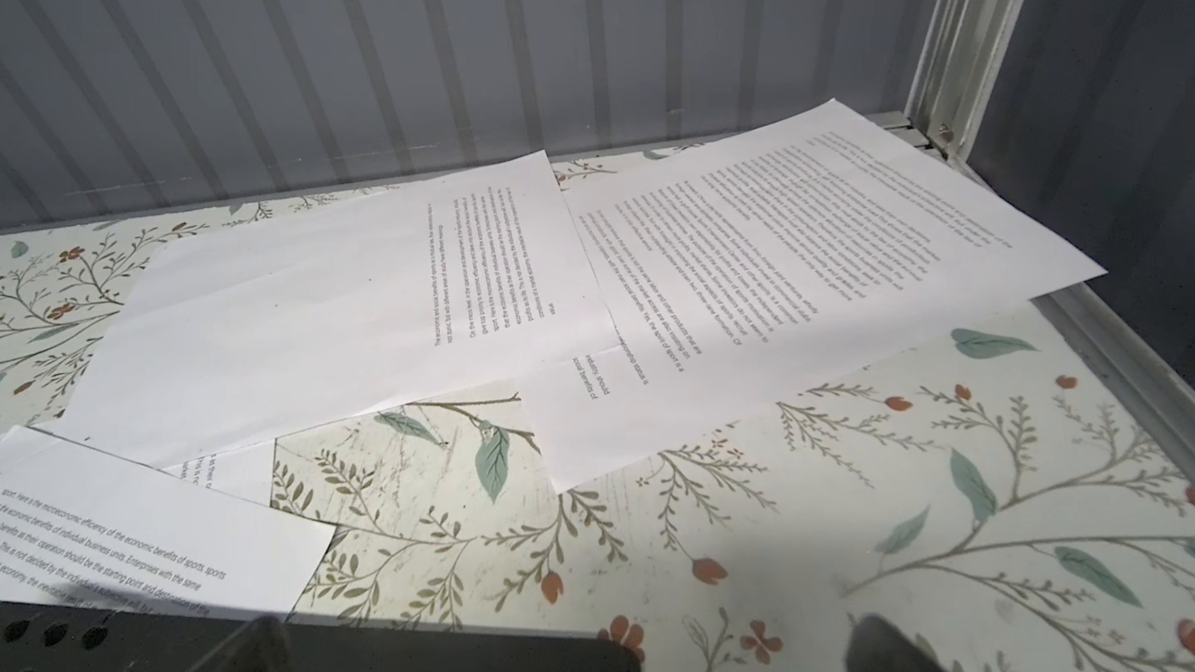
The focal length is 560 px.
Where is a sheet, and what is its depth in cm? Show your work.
Location: (285, 325)
Edges: (84, 376), (581, 248)
Apparent size = √((581 − 84)² + (376 − 248)²) = 513 px
Real size ≈ 29.4 cm
Distance = focal length × real size / apparent size = 560 × 29.4 / 513 = 32.1 cm
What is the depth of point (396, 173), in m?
0.48
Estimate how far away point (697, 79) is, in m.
0.43
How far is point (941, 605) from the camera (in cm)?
18.4
